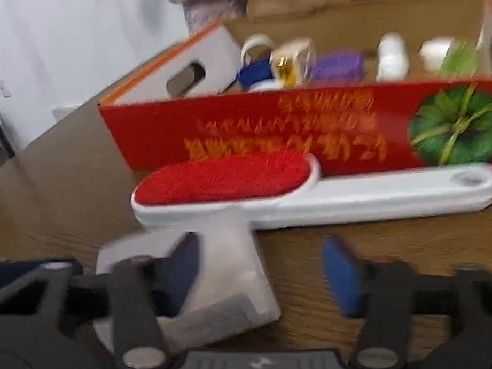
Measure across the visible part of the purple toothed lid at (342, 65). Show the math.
Real size ≈ 5.3 cm
Edge pixels: (312, 67), (363, 65)
Size in pixels = sqrt((363 - 312)^2 + (67 - 65)^2) = 51 px
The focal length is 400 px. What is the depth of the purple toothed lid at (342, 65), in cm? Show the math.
Distance = focal length * real size / size in pixels = 400 * 5.3 / 51 = 41.6 cm
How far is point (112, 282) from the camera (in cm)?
8.1
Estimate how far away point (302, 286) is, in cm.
20.0
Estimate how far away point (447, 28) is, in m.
0.383
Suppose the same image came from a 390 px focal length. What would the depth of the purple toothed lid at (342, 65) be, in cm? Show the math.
Distance = focal length * real size / size in pixels = 390 * 5.3 / 51 = 40.5 cm
